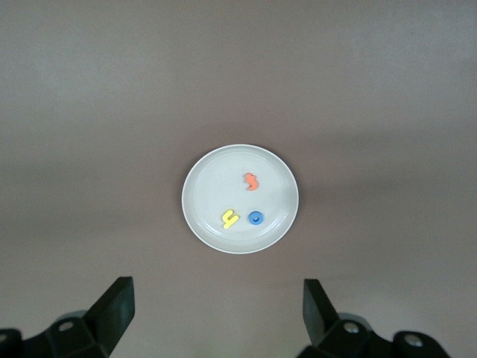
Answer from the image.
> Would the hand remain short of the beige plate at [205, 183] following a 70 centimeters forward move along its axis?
no
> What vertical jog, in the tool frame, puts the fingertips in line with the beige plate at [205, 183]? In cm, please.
1.6 centimeters up
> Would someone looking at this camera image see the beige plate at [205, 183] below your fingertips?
no
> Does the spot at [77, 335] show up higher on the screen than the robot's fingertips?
no
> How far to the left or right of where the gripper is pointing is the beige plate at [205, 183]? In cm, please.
4.6 centimeters left
